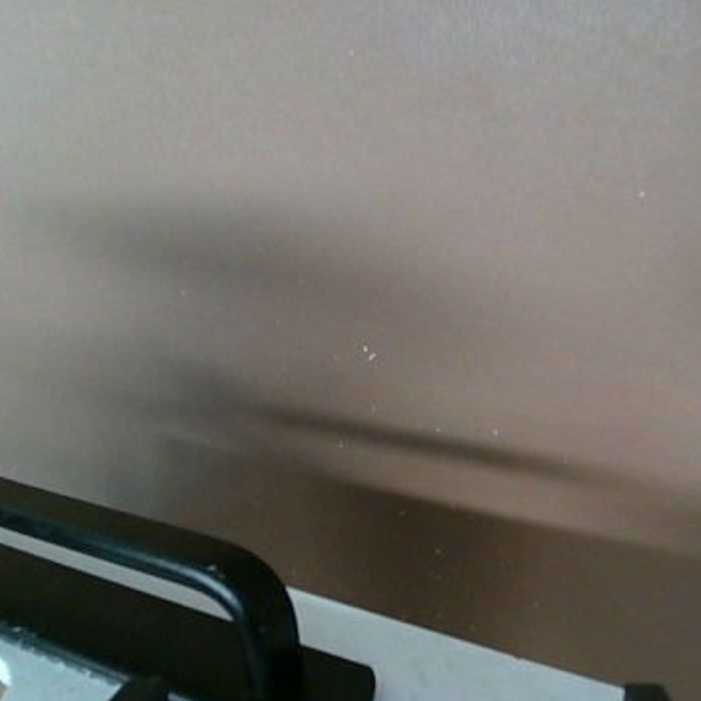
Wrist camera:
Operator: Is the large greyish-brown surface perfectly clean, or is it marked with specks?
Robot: Marked with small pale specks
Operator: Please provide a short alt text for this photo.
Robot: A black, curved bar beside a smooth, greyish-brown surface with blurred reflections and pale specks.
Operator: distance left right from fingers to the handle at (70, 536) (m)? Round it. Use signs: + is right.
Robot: -0.09
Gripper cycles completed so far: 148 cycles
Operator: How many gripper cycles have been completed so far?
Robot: 148 cycles
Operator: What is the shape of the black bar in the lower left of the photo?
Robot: It is a long, straight bar that bends downward in a rounded corner at its right end.
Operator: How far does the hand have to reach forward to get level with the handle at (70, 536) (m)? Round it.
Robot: 0.04
